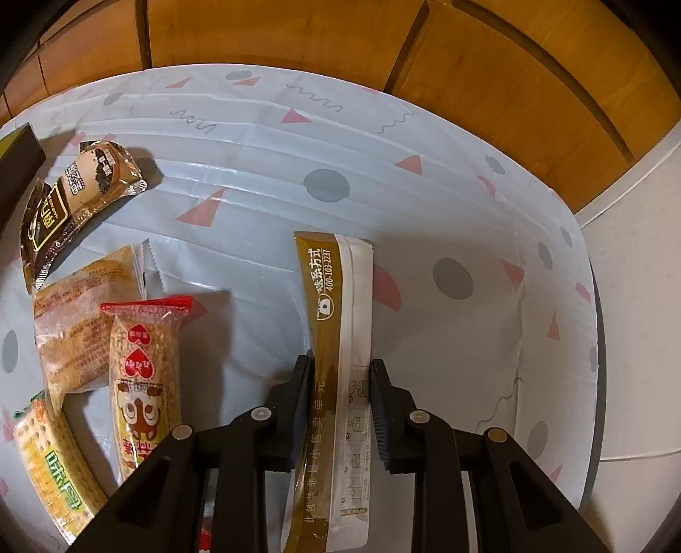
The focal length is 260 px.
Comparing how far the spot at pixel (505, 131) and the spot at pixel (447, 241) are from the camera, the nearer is the spot at pixel (447, 241).
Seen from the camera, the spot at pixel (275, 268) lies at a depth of 13 cm.
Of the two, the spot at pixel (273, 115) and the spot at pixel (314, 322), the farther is the spot at pixel (273, 115).
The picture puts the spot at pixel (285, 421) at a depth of 8 cm.
